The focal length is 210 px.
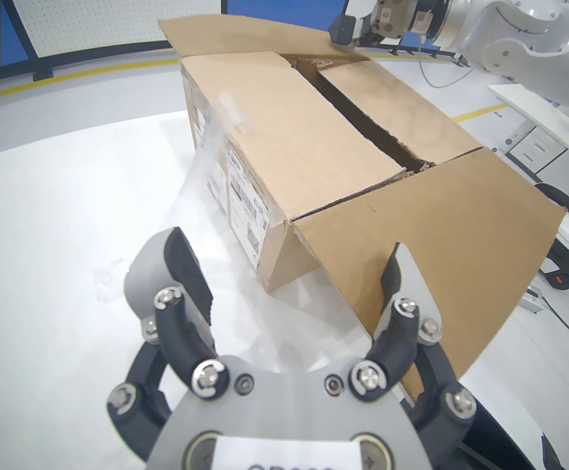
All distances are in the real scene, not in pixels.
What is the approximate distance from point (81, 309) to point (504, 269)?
398 millimetres

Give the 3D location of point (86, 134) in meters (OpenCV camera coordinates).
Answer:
(-0.355, -0.174, 0.345)

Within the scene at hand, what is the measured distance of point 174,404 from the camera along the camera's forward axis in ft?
0.643

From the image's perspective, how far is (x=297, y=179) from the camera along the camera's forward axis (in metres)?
0.155

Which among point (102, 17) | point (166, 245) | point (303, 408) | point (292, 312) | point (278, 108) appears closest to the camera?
point (303, 408)

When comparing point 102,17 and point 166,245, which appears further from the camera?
point 102,17

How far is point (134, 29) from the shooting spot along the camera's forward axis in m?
1.564

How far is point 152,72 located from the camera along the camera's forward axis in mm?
1658

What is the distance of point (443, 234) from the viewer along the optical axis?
15.0cm

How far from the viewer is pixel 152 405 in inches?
2.58

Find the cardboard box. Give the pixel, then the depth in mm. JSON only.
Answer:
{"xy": [239, 200], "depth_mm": 213}

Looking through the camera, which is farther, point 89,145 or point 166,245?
point 89,145

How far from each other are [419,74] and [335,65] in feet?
12.693

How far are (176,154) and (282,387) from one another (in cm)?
40.3

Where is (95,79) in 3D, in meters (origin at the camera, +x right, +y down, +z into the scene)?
(-1.483, -1.182, 1.479)

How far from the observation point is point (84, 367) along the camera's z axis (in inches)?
7.66

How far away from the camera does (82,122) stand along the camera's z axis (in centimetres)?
123.6

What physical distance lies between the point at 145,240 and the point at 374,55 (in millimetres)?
3961
